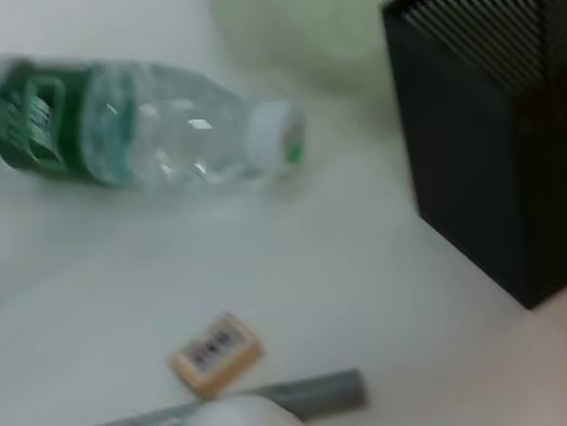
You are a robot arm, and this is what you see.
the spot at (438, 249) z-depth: 39.7 centimeters.
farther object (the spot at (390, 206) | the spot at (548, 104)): The spot at (390, 206).
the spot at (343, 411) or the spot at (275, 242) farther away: The spot at (275, 242).
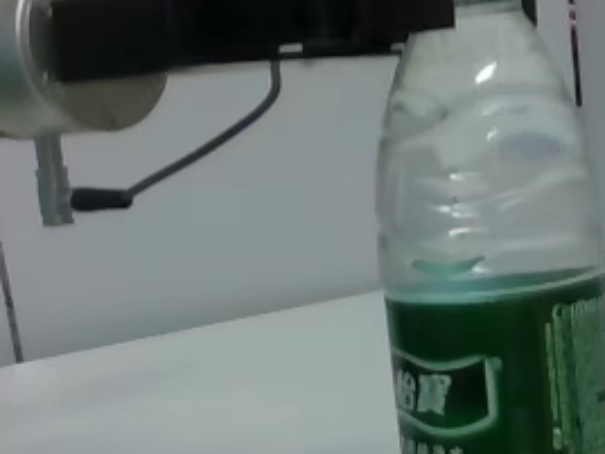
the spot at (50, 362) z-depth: 84.7 centimeters.
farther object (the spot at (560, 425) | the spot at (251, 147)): The spot at (251, 147).
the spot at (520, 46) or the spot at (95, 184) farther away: The spot at (95, 184).
